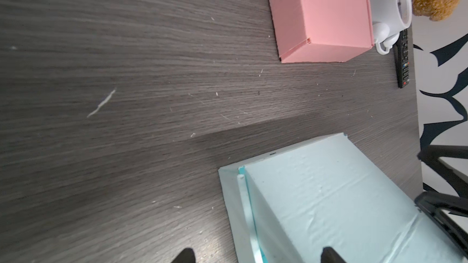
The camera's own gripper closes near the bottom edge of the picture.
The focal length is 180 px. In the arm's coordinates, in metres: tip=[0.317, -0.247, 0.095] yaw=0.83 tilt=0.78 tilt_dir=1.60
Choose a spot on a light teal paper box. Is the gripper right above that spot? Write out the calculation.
Light teal paper box: at (310, 197)
Spot straight below the gripper: (202, 221)
Gap right in the image ~ 0.057 m
Gap up in the image ~ 0.024 m
Image right, in the arm's axes = (cos(yaw), sin(yaw)) = (cos(0.83), sin(0.83)) = (0.675, 0.738)
Image up, in the arm's axes = (-sin(yaw), cos(yaw)) = (-0.738, 0.675)
Move = gap right * image right + gap up * image up = 0.057 * (0.675, 0.738) + 0.024 * (-0.738, 0.675) = (0.021, 0.058) m
New position = tip + move = (0.317, -0.247) + (0.021, 0.058) = (0.338, -0.189) m
Distance to move = sqrt(0.021**2 + 0.058**2) = 0.062 m
Lined up (within 0.02 m)? 0.062 >= 0.02, so no
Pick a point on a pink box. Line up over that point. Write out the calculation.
Pink box: at (322, 29)
Spot straight below the gripper: (202, 221)
Gap right in the image ~ 0.111 m
Gap up in the image ~ 0.178 m
Image right, in the arm's axes = (cos(yaw), sin(yaw)) = (cos(0.83), sin(0.83)) = (0.675, 0.738)
Image up, in the arm's axes = (-sin(yaw), cos(yaw)) = (-0.738, 0.675)
Move = gap right * image right + gap up * image up = 0.111 * (0.675, 0.738) + 0.178 * (-0.738, 0.675) = (-0.056, 0.202) m
New position = tip + move = (0.317, -0.247) + (-0.056, 0.202) = (0.261, -0.045) m
Distance to move = sqrt((-0.056)**2 + 0.202**2) = 0.210 m
Already lined up (within 0.02 m)? 0.210 >= 0.02, so no
